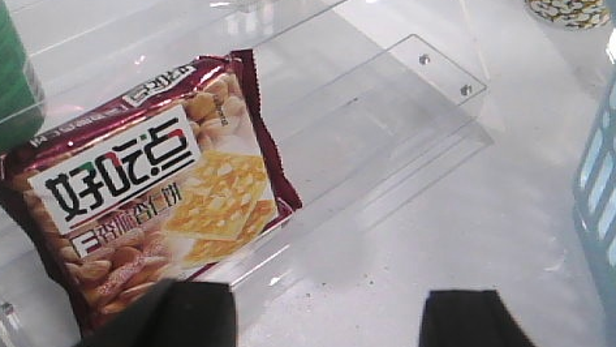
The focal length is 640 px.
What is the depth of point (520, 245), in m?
0.425
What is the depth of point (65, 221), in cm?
30.9
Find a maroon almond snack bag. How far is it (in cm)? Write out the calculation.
Pixel: (150, 187)
Edges: (37, 248), (265, 127)
Apparent size = √((265 − 37)² + (248 − 127)²) = 258 px
Physical size ≈ 13.6 cm
Depth = focal length × physical size / apparent size = 640 × 13.6 / 258 = 33.7 cm
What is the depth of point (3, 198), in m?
0.295
